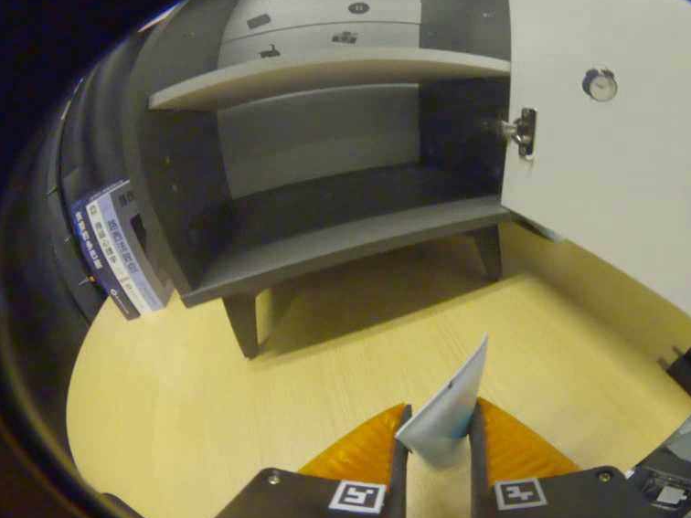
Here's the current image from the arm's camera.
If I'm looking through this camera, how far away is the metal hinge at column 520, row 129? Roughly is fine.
approximately 9 inches

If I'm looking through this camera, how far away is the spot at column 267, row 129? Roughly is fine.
approximately 19 inches

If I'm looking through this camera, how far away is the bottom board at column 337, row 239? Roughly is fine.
approximately 12 inches

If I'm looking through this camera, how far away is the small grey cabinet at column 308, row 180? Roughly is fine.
approximately 21 inches

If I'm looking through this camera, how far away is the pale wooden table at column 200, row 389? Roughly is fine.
approximately 13 inches

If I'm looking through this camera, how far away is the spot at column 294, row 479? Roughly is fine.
approximately 3 inches

